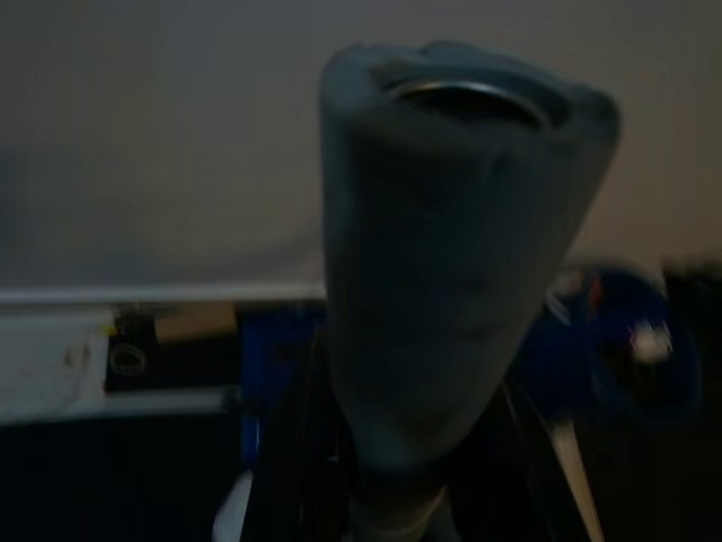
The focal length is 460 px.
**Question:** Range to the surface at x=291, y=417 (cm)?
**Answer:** 6.9 cm

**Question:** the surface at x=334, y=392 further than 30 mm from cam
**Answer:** Yes

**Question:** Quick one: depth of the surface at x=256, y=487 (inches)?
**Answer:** 2.5 in

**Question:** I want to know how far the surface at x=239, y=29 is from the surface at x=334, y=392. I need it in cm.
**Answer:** 26.7 cm

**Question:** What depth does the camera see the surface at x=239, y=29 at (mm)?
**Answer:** 271 mm

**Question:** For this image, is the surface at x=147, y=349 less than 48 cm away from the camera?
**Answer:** No

